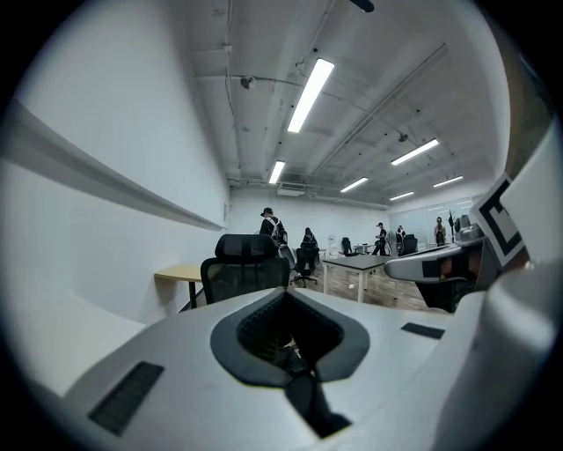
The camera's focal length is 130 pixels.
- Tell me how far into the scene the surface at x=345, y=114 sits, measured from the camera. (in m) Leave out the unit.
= 1.95
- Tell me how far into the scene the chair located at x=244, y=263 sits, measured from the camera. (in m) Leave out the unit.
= 0.73
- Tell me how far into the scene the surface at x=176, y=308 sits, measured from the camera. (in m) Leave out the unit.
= 1.25
